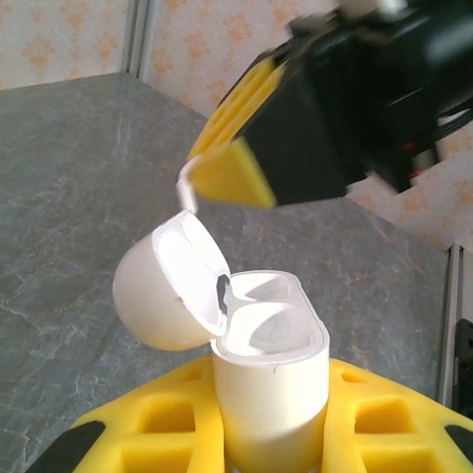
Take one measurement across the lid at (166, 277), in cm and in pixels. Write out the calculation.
Actual size: about 2.0 cm
Endpoints: (141, 240), (208, 341)
Size in the image = sqrt((208 - 141)^2 + (341 - 240)^2) = 121 px
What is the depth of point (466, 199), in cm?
66.0
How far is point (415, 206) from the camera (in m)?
0.701
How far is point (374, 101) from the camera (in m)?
0.149
